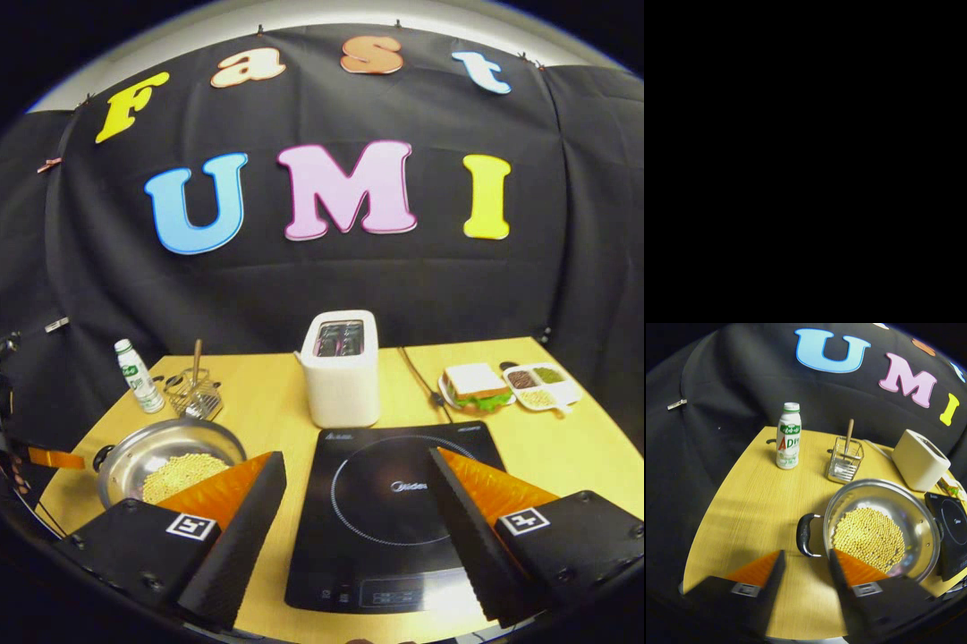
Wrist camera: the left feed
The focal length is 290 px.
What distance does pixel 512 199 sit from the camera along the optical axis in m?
0.664

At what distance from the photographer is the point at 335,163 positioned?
66.9 cm

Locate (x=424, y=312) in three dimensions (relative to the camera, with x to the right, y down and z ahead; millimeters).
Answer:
(307, -33, 830)

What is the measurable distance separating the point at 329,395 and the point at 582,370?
92.6cm

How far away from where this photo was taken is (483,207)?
68.8 centimetres

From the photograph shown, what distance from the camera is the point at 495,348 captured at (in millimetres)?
669

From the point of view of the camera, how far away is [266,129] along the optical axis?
634 millimetres

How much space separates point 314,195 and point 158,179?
20.29 inches

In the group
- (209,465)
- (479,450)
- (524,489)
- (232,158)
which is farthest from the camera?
(232,158)

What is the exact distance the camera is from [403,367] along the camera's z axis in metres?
0.662

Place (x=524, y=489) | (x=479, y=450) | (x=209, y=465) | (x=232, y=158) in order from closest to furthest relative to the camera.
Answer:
1. (x=524, y=489)
2. (x=479, y=450)
3. (x=209, y=465)
4. (x=232, y=158)

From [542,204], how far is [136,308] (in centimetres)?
141.7

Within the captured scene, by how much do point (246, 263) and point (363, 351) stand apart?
0.506m

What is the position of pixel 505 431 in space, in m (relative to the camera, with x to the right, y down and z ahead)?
(0.313, 0.216, 0.389)

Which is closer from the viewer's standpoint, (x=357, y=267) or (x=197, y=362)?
(x=197, y=362)

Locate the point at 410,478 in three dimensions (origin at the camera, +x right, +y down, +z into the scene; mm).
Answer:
(110, 234, 311)

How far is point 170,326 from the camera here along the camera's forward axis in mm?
871

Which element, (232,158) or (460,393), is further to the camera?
(232,158)

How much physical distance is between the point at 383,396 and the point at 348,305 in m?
0.351

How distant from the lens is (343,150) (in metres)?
0.653

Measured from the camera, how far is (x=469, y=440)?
351 millimetres

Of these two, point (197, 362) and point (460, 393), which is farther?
point (197, 362)

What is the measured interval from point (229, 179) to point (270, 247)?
0.878 feet
